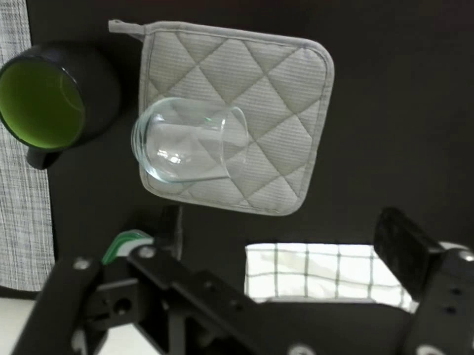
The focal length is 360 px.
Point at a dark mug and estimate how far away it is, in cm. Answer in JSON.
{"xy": [55, 109], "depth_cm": 37.7}
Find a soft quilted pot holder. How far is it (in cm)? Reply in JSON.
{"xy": [265, 73], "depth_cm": 38.8}
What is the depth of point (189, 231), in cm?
48.8
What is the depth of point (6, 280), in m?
0.561
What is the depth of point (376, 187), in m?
0.429
